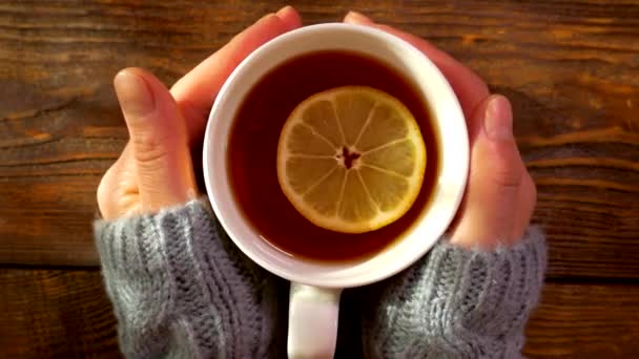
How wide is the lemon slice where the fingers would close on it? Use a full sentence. Side to side, the width of the lemon slice is about 5.4 centimeters.
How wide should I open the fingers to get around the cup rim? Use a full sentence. The true width of the cup rim is 9.2 centimeters.
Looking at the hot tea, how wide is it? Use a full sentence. The true width of the hot tea is 7.7 centimeters.
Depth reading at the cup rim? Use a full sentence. Along the camera's viewing axis, the cup rim is 36.1 centimeters out.
